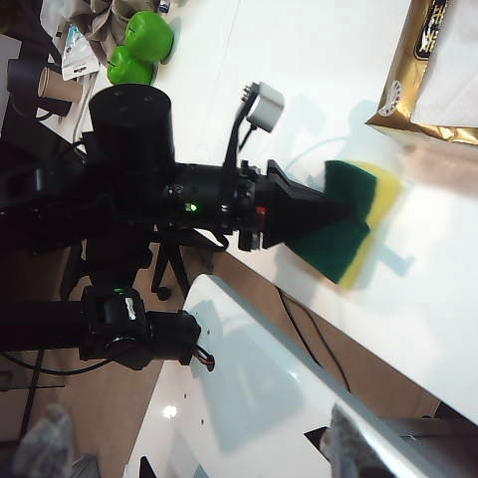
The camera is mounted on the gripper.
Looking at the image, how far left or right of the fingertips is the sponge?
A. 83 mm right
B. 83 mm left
A.
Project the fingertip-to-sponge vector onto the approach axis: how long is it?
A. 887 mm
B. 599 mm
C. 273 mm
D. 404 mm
C.
